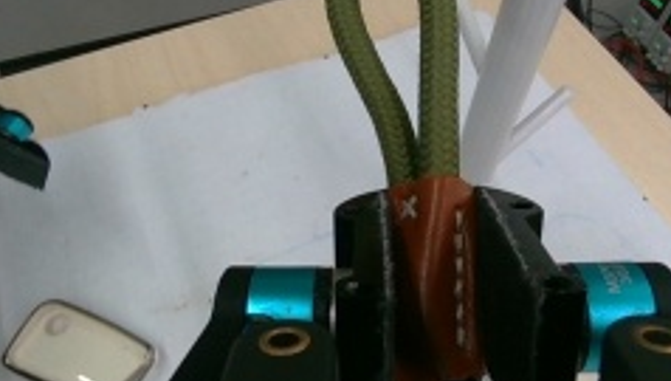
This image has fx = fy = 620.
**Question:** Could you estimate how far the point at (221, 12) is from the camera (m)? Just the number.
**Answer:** 1.421

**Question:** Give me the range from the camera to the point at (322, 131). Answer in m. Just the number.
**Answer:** 0.400

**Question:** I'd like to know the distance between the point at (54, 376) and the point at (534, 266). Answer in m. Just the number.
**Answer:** 0.279

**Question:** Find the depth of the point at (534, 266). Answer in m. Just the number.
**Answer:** 0.078

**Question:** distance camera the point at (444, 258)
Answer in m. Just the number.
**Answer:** 0.099

